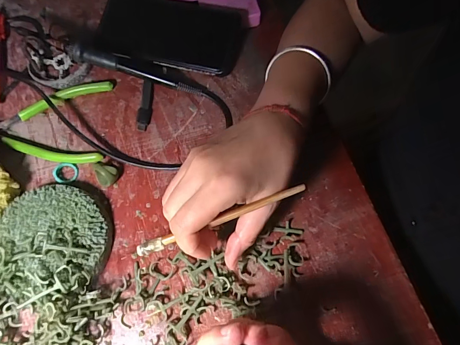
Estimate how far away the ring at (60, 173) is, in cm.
32.5
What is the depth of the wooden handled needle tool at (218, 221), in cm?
25.1
